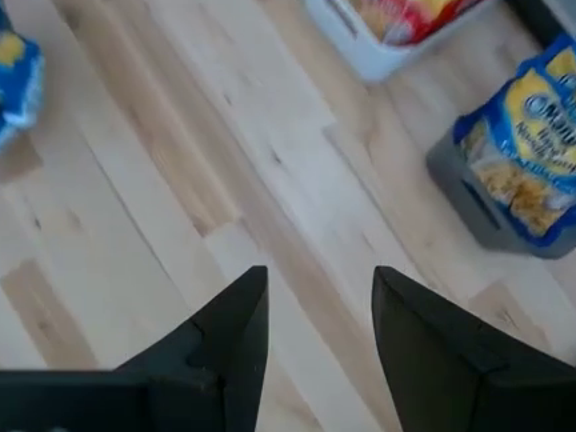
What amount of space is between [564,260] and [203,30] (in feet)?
1.379

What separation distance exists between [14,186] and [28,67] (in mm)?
119

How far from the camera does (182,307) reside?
39.6 centimetres

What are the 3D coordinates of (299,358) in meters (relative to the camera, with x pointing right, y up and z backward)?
(0.010, -0.129, -0.395)

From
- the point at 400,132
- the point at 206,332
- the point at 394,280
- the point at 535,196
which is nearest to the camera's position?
the point at 206,332

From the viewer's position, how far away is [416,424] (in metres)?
0.084

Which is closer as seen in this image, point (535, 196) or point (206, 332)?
point (206, 332)

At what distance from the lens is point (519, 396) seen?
0.166 feet

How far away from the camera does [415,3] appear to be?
361 mm

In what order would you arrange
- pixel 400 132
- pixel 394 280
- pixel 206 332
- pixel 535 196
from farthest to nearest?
pixel 400 132 > pixel 535 196 > pixel 394 280 > pixel 206 332

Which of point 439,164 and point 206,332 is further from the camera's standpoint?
point 439,164

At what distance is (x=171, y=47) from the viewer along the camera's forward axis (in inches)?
16.80

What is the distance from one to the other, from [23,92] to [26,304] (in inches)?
7.43

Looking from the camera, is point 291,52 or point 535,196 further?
point 291,52

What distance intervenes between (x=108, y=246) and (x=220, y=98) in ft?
0.584

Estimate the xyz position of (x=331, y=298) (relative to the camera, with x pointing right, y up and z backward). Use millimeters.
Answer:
(40, -76, -404)

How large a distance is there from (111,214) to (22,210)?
0.084 m

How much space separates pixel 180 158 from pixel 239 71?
0.345 feet

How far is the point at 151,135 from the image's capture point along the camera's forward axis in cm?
41.5

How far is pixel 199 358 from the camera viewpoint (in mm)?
62

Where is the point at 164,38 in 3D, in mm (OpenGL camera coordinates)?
(-124, 179, -427)

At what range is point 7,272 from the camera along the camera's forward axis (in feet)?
1.284

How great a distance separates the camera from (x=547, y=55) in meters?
0.354
